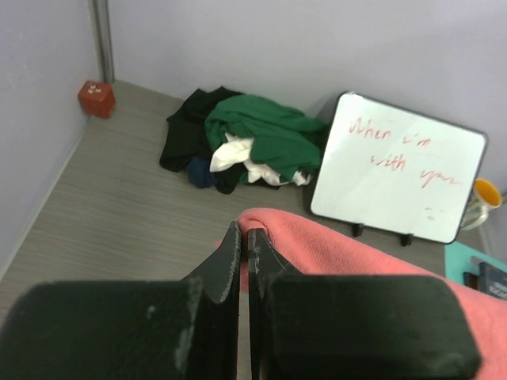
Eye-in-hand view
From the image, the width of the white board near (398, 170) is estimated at 0.285m.
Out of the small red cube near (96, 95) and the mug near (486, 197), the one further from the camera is the mug.
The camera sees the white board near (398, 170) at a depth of 0.751m.
